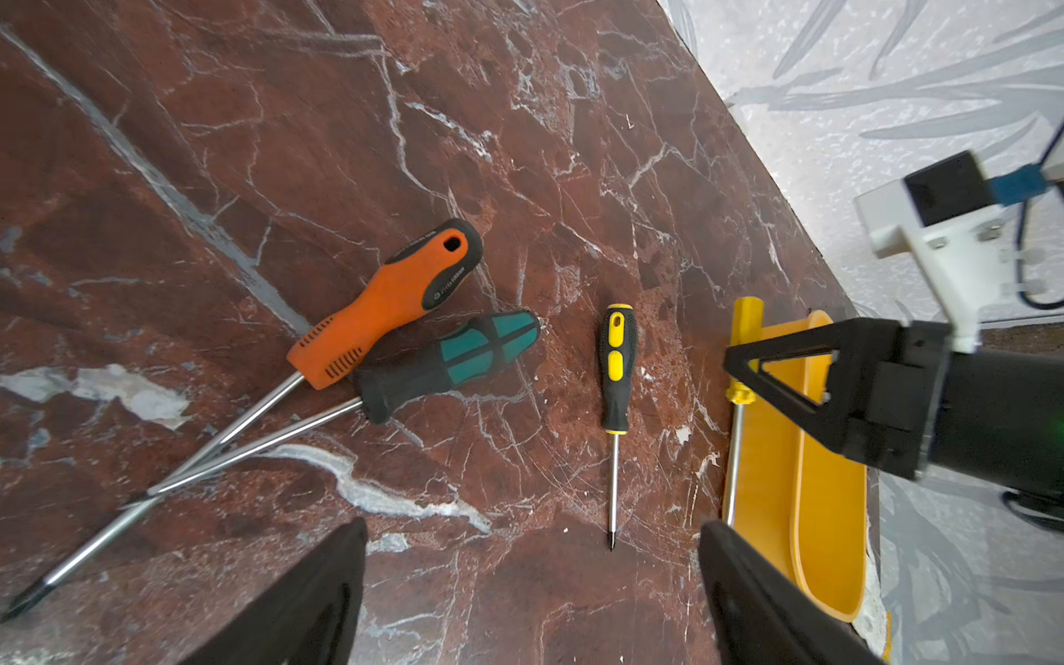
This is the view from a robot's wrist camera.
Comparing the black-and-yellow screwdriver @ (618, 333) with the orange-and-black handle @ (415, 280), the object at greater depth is the black-and-yellow screwdriver.
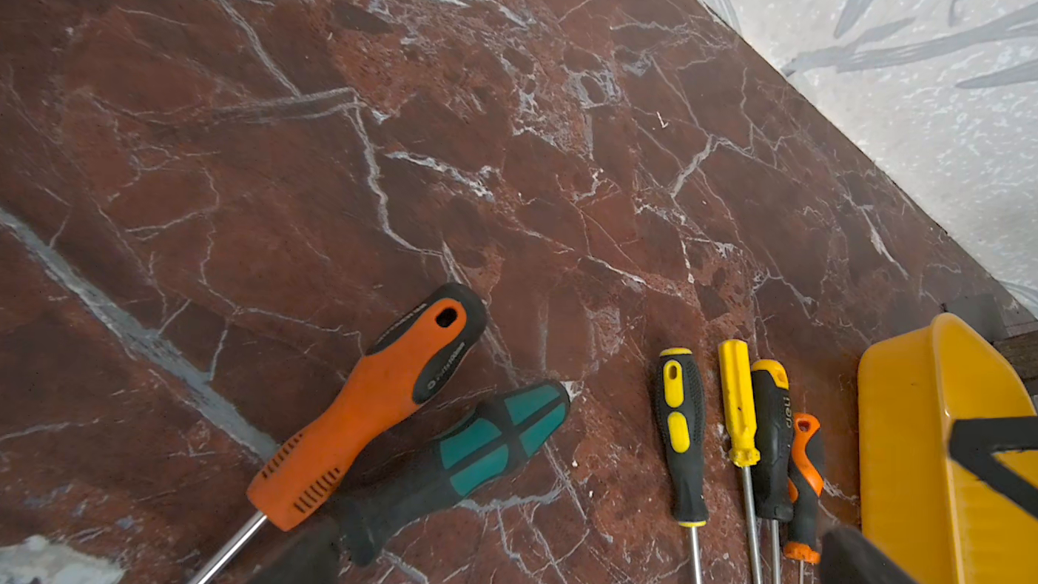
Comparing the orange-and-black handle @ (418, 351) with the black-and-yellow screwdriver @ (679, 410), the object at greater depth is the black-and-yellow screwdriver.
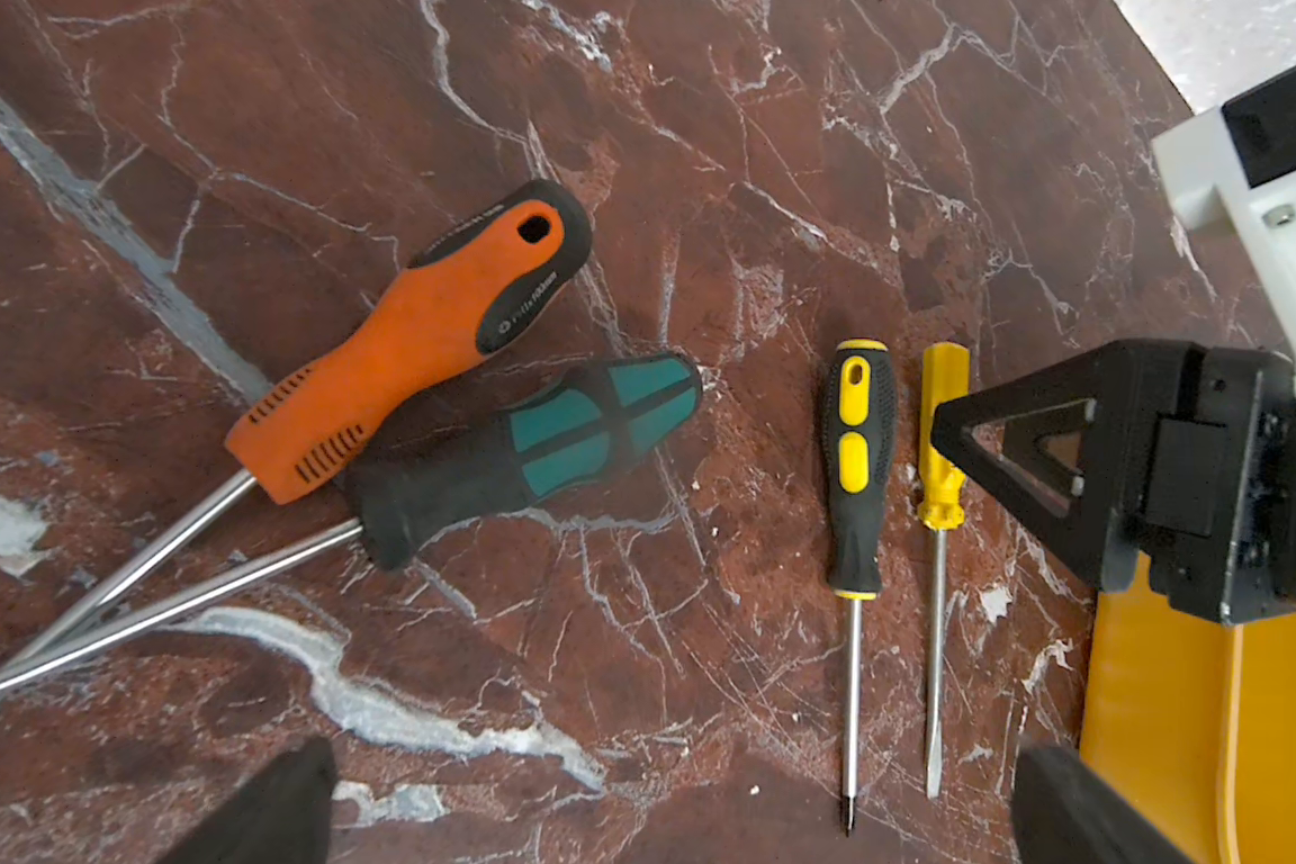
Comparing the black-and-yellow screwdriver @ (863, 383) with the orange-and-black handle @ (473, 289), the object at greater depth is the black-and-yellow screwdriver.
